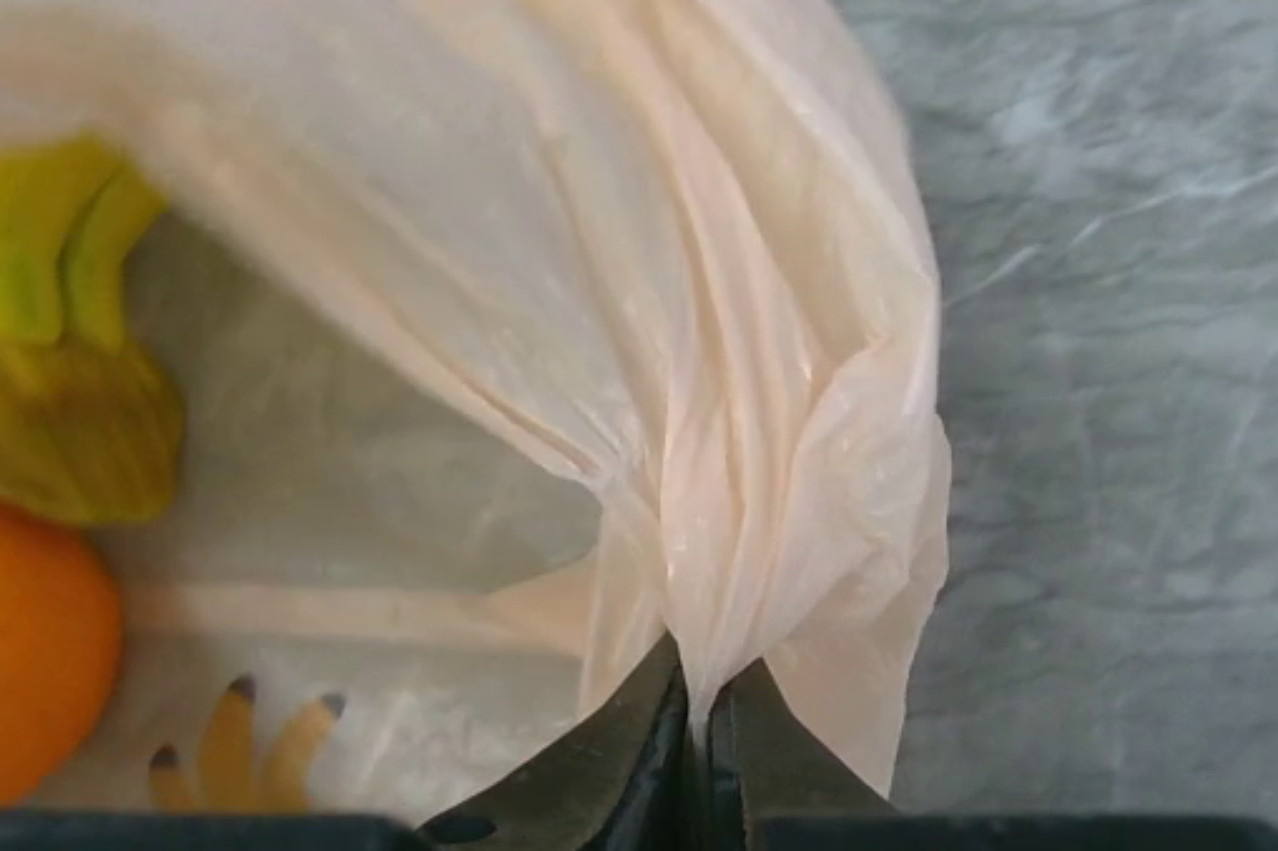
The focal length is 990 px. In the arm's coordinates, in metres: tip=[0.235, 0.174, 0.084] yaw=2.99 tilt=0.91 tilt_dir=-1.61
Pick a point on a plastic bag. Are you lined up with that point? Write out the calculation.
Plastic bag: pixel (576, 382)
Going straight down, the gripper lands at: (774, 621)
Gap right in the image ≈ -0.026 m
Gap up in the image ≈ 0.045 m
Image right, in the arm's axes = (cos(yaw), sin(yaw)) = (cos(2.99), sin(2.99)) = (-0.989, 0.151)
Image up, in the arm's axes = (-sin(yaw), cos(yaw)) = (-0.151, -0.989)
Move = gap right × image right + gap up × image up = -0.026 × (-0.989, 0.151) + 0.045 × (-0.151, -0.989) = (0.019, -0.048) m
Goal = tip + move = (0.235, 0.174) + (0.019, -0.048) = (0.254, 0.126) m
Length of the move = √(0.019² + (-0.048)²) = 0.052 m
Lined up (within 0.02 m)? 0.052 ≥ 0.02, so no
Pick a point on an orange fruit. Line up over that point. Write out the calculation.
Orange fruit: pixel (16, 591)
Going straight down, the gripper lands at: (774, 621)
Gap right in the image ≈ -0.170 m
Gap up in the image ≈ 0.006 m
Image right, in the arm's axes = (cos(yaw), sin(yaw)) = (cos(2.99), sin(2.99)) = (-0.989, 0.151)
Image up, in the arm's axes = (-sin(yaw), cos(yaw)) = (-0.151, -0.989)
Move = gap right × image right + gap up × image up = -0.170 × (-0.989, 0.151) + 0.006 × (-0.151, -0.989) = (0.167, -0.032) m
Goal = tip + move = (0.235, 0.174) + (0.167, -0.032) = (0.402, 0.142) m
Length of the move = √(0.167² + (-0.032)²) = 0.170 m
Already lined up (within 0.02 m)? 0.170 ≥ 0.02, so no
